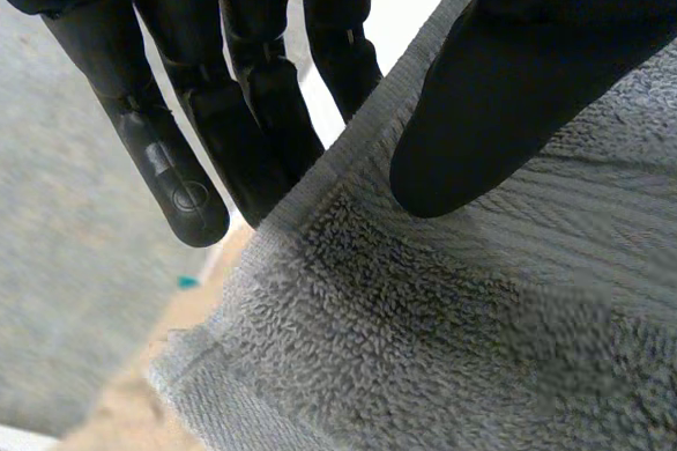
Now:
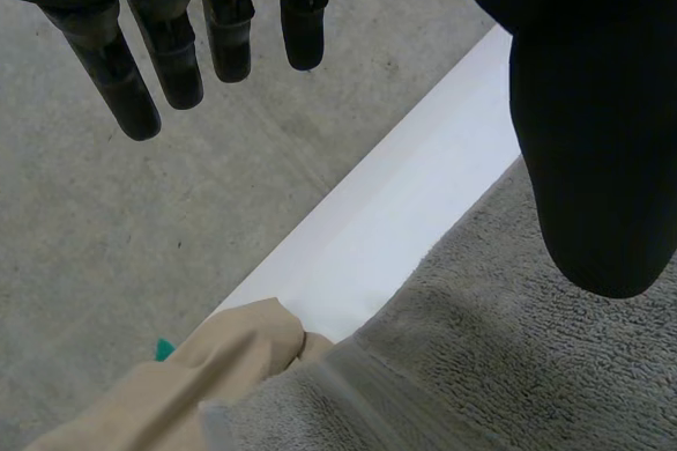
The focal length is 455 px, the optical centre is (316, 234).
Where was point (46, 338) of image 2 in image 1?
[68, 311]
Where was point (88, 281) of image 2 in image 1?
[88, 246]
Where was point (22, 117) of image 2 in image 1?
out of view
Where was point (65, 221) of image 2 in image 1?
[44, 194]
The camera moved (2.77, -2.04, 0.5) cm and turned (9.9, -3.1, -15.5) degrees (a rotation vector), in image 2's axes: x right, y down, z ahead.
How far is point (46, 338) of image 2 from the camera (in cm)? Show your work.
In image 1: (68, 311)
Lens distortion: small
With the camera's turn undone = (68, 311) rotated by (-9.9, 3.1, 15.5) degrees = (70, 323)
Shift in x = 70 − 46 = 24 px
Pixels from centre = 70 − 316 = -246 px
Depth = (focal length × move right − pixels from centre × move ahead) / shift = (455 × 2.77 − (-246) × 0.5) / 24 = (1260.35 − (-123)) / 24 = 1383.35 / 24 = 57.6 cm
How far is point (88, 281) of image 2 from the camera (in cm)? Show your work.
In image 1: (88, 246)
Lens distortion: small
With the camera's turn undone = (88, 246) rotated by (-9.9, 3.1, 15.5) degrees = (111, 266)
Shift in x = 111 − 88 = 23 px
Pixels from centre = 111 − 316 = -205 px
Depth = (focal length × move right − pixels from centre × move ahead) / shift = (455 × 2.77 − (-205) × 0.5) / 23 = (1260.35 − (-102.5)) / 23 = 1362.85 / 23 = 59.3 cm
